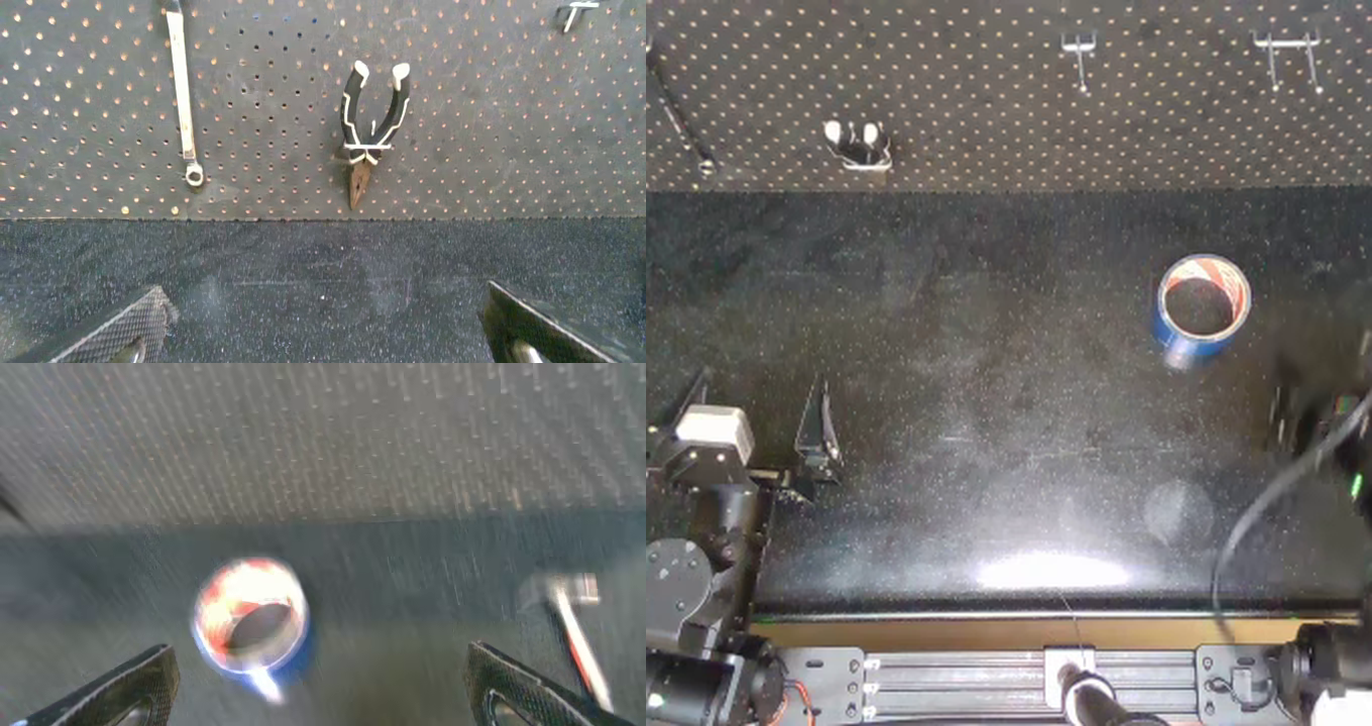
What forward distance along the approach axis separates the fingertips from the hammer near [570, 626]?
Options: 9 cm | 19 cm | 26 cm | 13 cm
13 cm
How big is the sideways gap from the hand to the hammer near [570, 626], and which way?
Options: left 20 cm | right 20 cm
right 20 cm
